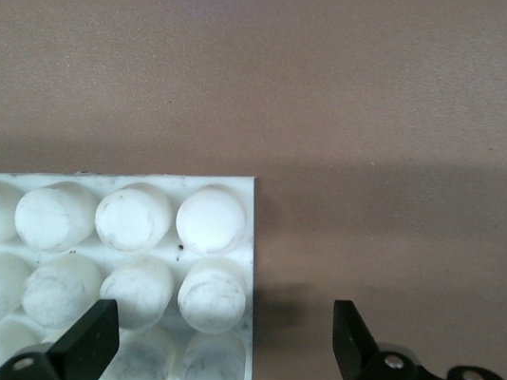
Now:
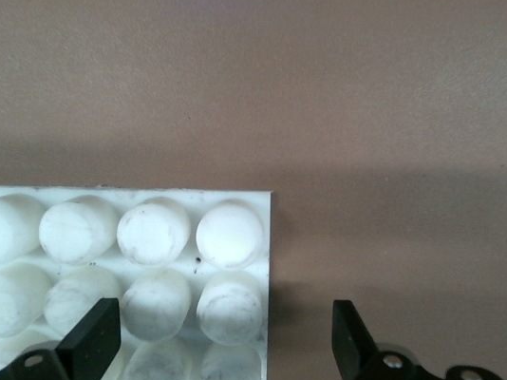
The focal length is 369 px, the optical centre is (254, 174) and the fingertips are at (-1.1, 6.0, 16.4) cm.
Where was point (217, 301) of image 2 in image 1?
[198, 288]
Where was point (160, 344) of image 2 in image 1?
[141, 332]
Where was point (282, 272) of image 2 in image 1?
[267, 260]
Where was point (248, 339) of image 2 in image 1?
[231, 327]
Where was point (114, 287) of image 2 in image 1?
[94, 275]
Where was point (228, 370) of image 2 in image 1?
[210, 358]
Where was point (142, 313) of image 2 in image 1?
[122, 301]
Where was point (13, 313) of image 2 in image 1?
out of view
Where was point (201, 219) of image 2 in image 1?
[181, 204]
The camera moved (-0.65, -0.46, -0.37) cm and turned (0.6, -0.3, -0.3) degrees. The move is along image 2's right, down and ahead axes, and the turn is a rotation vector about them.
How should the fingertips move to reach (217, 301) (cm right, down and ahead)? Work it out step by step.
In image 1: (198, 288)
Lens distortion: small
Corrected for the turn = (198, 288) rotated by (-0.6, 0.3, 0.3) degrees = (199, 292)
Disparity in x = 199 − 217 = -18 px
Pixels from centre = 199 − 254 = -55 px
Depth = (focal length × move right − pixels from centre × move ahead) ÷ disparity = (369 × (-0.65) − (-55) × (-0.37)) ÷ (-18) = (-239.85 − 20.35) ÷ (-18) = -260.2 ÷ (-18) = 14.5 cm
Right of the camera = (x − centre x) × depth ÷ focal length = (217 − 254) × 14.5 ÷ 369 = -1.5 cm
Down from the camera = (y − centre y) × depth ÷ focal length = (301 − 174) × 14.5 ÷ 369 = 5.0 cm
From the fingertips = (right, down, depth) − fingertips = (-1.5, 5.0, 14.5) − (-1.1, 6.0, 16.4) = (-0.4, -1.0, -1.9) cm
Would the fingertips close on that exact spot? maybe
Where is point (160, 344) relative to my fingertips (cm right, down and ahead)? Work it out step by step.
In image 1: (141, 332)
Lens distortion: small
Corrected for the turn = (141, 332) rotated by (-0.6, 0.3, 0.3) degrees = (142, 336)
Disparity in x = 142 − 160 = -18 px
Pixels from centre = 142 − 254 = -112 px
Depth = (focal length × move right − pixels from centre × move ahead) ÷ disparity = (369 × (-0.65) − (-112) × (-0.37)) ÷ (-18) = (-239.85 − 41.44) ÷ (-18) = -281.29 ÷ (-18) = 15.6 cm
Right of the camera = (x − centre x) × depth ÷ focal length = (160 − 254) × 15.6 ÷ 369 = -4.0 cm
Down from the camera = (y − centre y) × depth ÷ focal length = (344 − 174) × 15.6 ÷ 369 = 7.2 cm
From the fingertips = (right, down, depth) − fingertips = (-4.0, 7.2, 15.6) − (-1.1, 6.0, 16.4) = (-2.9, 1.2, -0.8) cm
Would the fingertips close on that exact spot? maybe
